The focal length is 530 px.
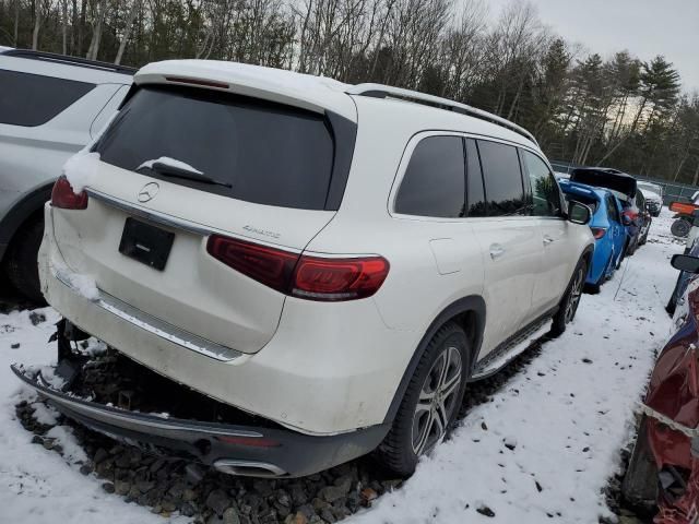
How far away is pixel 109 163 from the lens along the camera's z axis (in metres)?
2.43

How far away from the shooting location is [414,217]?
2.34 m

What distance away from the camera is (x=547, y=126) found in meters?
53.0

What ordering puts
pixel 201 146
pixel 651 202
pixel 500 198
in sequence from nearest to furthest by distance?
pixel 201 146, pixel 500 198, pixel 651 202

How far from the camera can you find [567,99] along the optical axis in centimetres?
5741

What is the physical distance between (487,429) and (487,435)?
68mm

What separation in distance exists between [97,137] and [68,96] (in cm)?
191

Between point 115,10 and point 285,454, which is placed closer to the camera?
point 285,454

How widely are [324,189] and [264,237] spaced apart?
31 cm

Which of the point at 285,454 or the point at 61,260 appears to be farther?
the point at 61,260

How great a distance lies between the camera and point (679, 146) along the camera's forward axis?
5884 cm

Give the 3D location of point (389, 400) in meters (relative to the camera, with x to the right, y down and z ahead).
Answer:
(0.17, 0.58, 2.22)

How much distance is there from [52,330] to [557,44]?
5966 centimetres

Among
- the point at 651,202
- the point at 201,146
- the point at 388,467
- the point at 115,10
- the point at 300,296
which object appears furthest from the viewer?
the point at 115,10

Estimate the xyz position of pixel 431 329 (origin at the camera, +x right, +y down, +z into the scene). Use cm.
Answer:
(38, 31, 241)

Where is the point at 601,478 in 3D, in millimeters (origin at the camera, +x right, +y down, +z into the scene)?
(1503, 1295, 3143)

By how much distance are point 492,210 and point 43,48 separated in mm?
36681

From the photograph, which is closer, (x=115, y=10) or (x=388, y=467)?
(x=388, y=467)

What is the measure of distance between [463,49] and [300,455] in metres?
43.8

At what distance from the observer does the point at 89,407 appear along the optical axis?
2133mm

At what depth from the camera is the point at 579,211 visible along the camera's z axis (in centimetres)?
461

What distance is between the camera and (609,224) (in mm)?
7332

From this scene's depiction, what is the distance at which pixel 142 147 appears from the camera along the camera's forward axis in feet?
7.79
